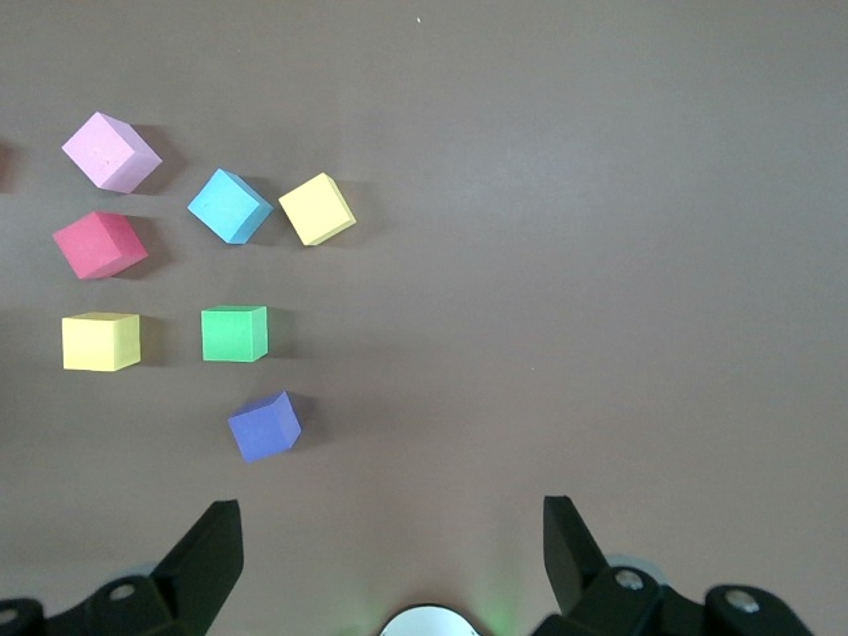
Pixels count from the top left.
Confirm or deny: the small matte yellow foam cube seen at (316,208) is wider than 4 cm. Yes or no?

yes

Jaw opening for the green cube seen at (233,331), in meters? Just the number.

0.075

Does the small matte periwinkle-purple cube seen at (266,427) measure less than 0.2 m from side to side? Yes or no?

yes

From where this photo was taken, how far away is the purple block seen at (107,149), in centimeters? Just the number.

57.3

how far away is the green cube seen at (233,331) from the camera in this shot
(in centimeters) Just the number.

60.4

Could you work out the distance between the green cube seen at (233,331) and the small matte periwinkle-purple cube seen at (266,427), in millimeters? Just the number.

122

